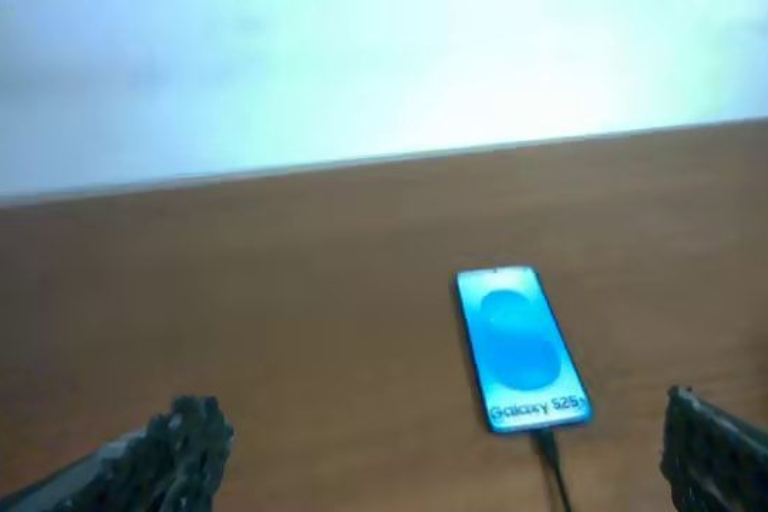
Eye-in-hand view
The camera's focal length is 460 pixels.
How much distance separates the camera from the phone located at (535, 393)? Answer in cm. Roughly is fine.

Approx. 34 cm

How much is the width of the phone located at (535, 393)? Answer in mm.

Approx. 75 mm

